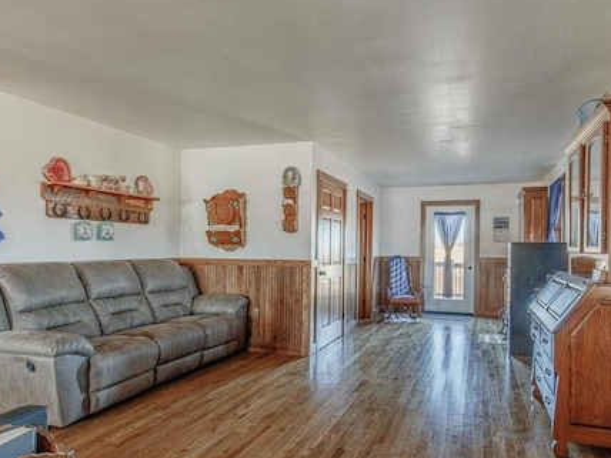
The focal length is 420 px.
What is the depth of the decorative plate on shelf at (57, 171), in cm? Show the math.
Edges: (42, 170), (71, 170)
Physical size ≈ 26.7 cm
Size in the image = 71 − 42 = 29 px
Depth = focal length × physical size / size in the image = 420 × 26.7 / 29 = 386.7 cm
